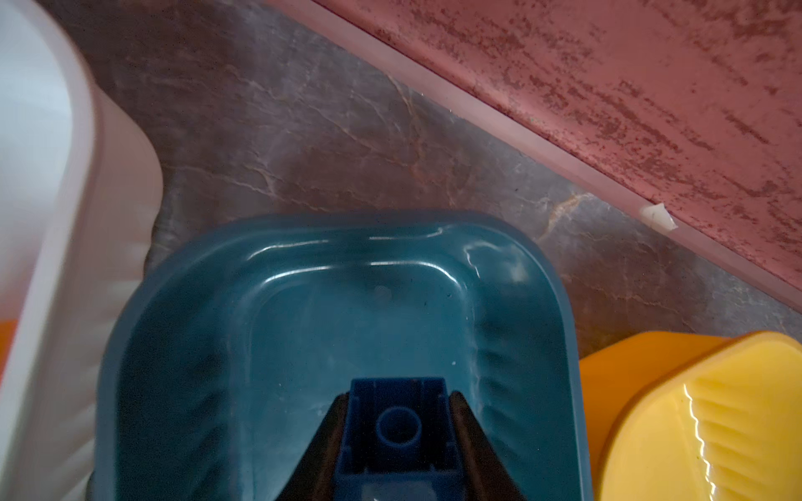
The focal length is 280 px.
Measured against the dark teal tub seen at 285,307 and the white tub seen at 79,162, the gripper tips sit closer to the dark teal tub.
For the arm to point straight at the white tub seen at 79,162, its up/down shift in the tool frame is 7.2 centimetres up.
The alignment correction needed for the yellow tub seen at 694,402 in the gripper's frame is 21.9 centimetres to the right and 9.9 centimetres down.
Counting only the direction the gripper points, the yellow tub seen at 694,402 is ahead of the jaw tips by 7.3 centimetres.
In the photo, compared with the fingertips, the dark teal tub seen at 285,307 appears higher.
